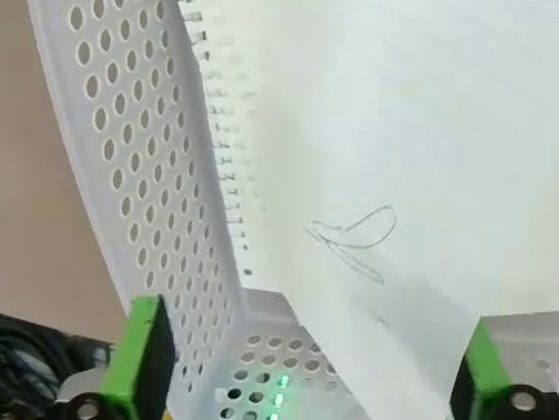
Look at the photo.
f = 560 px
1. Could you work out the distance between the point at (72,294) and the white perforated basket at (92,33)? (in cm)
The 3D distance between the point at (72,294) and the white perforated basket at (92,33) comes to 23.1 centimeters.
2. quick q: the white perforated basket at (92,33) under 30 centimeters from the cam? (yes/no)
Yes.
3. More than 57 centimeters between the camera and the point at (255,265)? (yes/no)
No.
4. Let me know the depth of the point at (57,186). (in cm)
The distance between the lens and the point at (57,186) is 30.3 centimeters.
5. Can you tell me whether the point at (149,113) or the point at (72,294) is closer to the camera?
Checking the point at (149,113) against the point at (72,294), the one with less depth is the point at (149,113).
